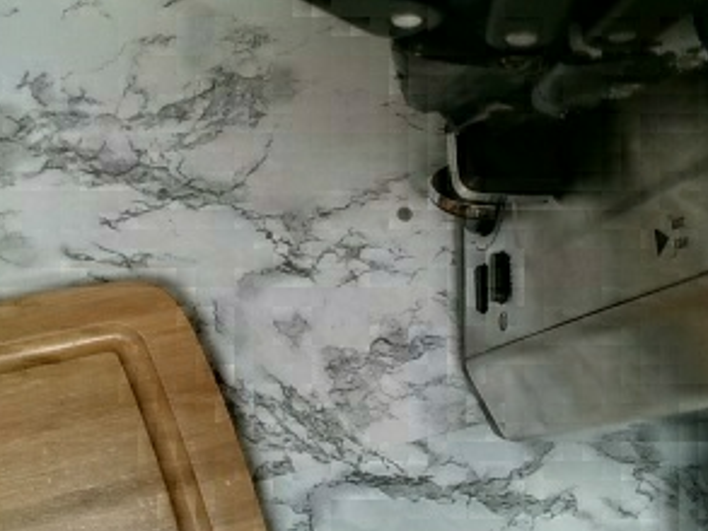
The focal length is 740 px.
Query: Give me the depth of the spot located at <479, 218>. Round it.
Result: 24 centimeters
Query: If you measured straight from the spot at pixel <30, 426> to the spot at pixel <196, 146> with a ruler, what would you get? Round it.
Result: 12 centimeters
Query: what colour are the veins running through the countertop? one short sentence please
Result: the veins are dark grey.
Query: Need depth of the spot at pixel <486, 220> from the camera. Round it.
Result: 24 centimeters
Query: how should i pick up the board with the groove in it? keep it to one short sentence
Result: grip it firmly by its outer edge and lift it slowly so it doesn't tip.
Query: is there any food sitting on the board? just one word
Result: no
